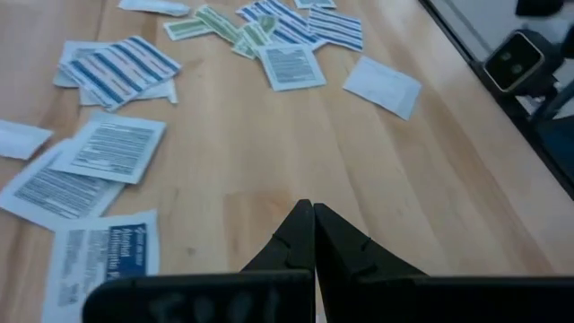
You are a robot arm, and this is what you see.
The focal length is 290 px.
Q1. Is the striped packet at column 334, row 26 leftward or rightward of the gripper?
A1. right

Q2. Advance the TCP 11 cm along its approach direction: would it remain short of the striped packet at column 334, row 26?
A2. Yes.

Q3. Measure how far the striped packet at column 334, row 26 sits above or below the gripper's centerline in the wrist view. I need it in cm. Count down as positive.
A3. -8.7

